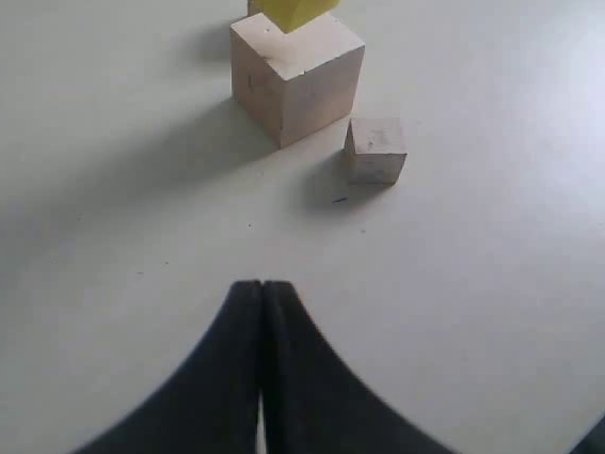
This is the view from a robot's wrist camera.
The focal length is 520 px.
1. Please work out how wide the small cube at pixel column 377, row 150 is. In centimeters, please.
I'd put it at 5.0 centimeters.
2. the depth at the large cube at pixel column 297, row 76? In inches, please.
Close to 15.6 inches.
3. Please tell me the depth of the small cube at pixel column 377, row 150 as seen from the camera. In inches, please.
16.0 inches, roughly.
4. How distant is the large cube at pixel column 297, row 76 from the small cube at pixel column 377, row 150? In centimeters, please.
I get 8.4 centimeters.
